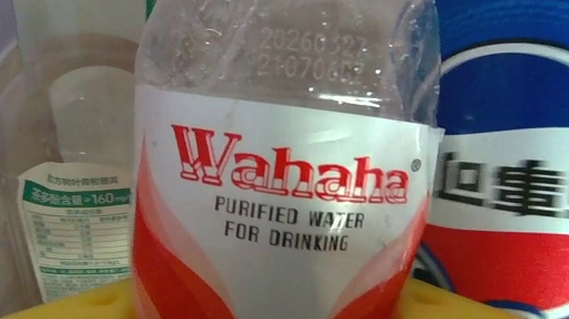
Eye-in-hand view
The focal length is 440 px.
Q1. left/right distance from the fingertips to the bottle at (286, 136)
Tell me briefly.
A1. 0.4 cm to the right or so.

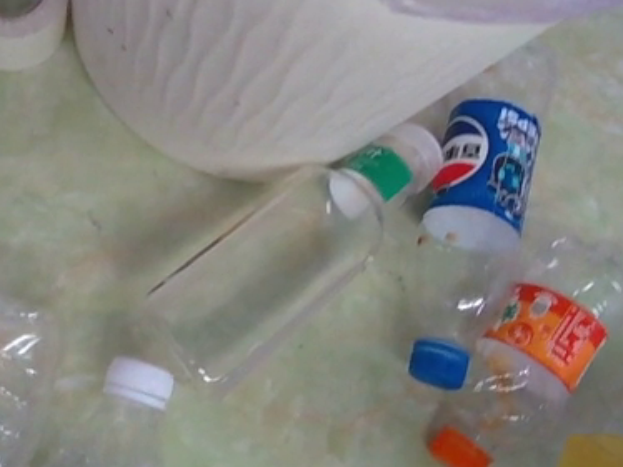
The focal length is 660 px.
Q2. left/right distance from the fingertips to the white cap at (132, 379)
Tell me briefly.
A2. 4.5 cm to the left or so.

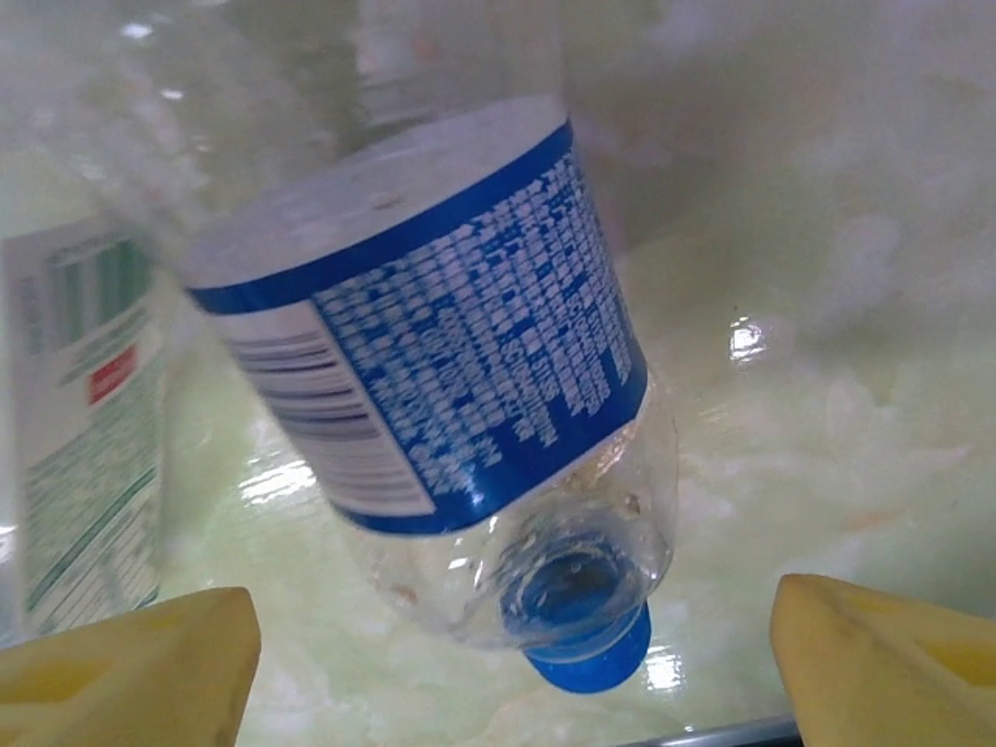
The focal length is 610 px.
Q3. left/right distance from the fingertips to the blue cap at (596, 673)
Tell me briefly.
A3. 1.9 cm to the right or so.

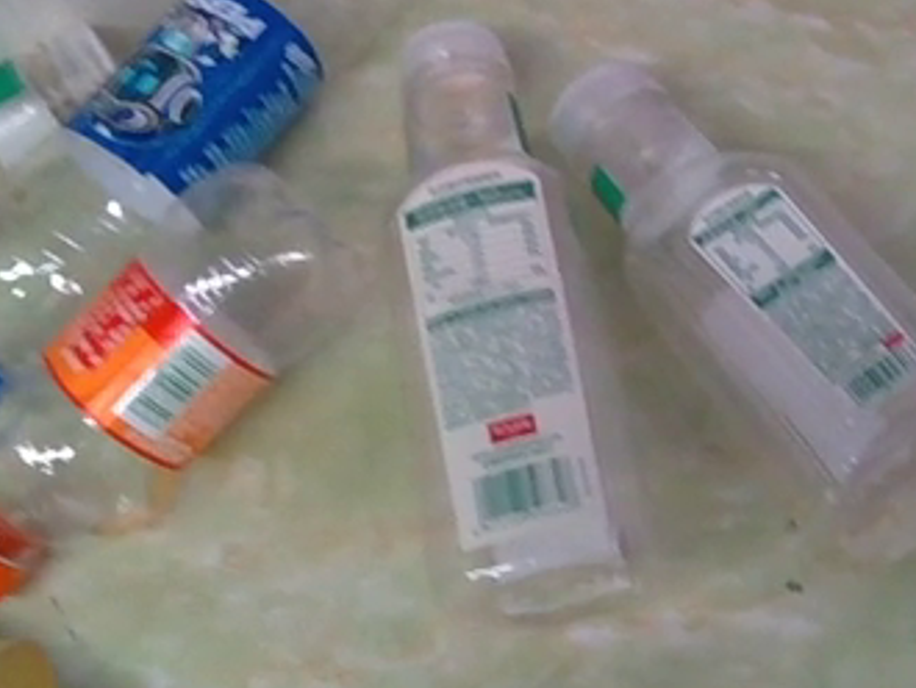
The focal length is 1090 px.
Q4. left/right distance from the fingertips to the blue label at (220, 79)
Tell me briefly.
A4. 12.5 cm to the left or so.

